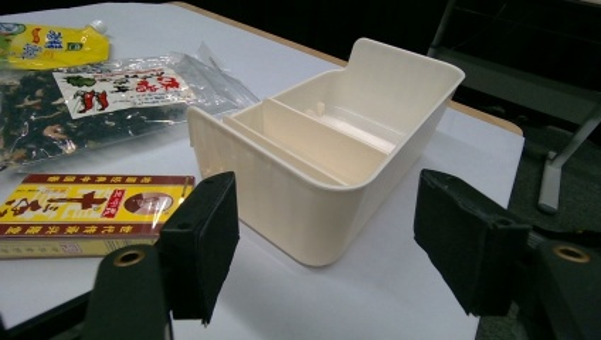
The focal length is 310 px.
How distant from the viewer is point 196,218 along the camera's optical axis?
71 millimetres

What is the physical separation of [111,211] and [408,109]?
0.301m

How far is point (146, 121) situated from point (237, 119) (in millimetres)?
102

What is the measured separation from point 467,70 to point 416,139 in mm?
1679

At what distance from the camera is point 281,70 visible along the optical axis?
0.475 m

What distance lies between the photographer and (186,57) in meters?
0.435

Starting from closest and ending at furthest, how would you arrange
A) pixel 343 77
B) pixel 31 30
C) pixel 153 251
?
1. pixel 153 251
2. pixel 343 77
3. pixel 31 30

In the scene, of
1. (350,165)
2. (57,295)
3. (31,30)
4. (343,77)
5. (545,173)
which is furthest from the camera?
(545,173)

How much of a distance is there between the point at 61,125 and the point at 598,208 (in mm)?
1905

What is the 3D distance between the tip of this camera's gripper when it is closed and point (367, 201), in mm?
83

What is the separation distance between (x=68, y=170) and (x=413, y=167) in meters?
0.327

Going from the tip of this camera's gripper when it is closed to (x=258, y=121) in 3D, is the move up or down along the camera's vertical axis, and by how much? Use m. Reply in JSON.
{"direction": "up", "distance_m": 0.052}

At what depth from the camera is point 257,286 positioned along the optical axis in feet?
0.679

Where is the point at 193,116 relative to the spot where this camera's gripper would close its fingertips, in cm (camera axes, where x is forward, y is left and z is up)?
(8.6, 7.7, 4.1)

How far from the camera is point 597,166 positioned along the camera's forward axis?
163.4 cm

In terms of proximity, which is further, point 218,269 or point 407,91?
point 407,91

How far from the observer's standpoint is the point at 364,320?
0.648 feet

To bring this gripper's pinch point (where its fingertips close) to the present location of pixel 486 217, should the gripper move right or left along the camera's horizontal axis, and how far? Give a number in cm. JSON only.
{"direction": "right", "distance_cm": 3.3}

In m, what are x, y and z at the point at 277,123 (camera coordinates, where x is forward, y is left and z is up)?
(0.282, 0.021, 0.042)

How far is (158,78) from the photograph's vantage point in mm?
365

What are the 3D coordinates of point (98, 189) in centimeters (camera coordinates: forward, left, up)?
(22.5, 14.8, -1.4)

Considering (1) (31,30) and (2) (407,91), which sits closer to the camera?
(2) (407,91)

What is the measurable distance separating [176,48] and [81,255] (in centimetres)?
38.0

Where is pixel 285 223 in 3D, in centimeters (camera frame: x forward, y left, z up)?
(19.5, 0.9, -3.4)

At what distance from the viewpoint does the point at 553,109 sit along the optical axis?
1.459 m

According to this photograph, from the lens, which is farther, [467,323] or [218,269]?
[467,323]

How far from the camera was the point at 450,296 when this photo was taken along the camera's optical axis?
8.53 inches
